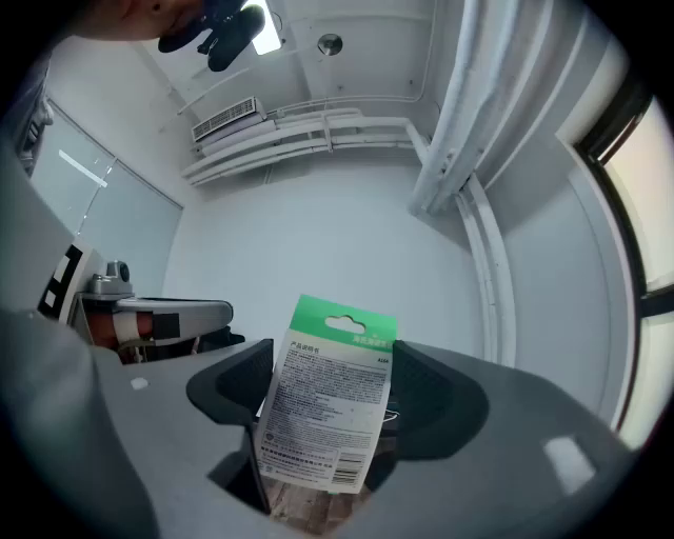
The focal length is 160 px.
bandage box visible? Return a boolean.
True

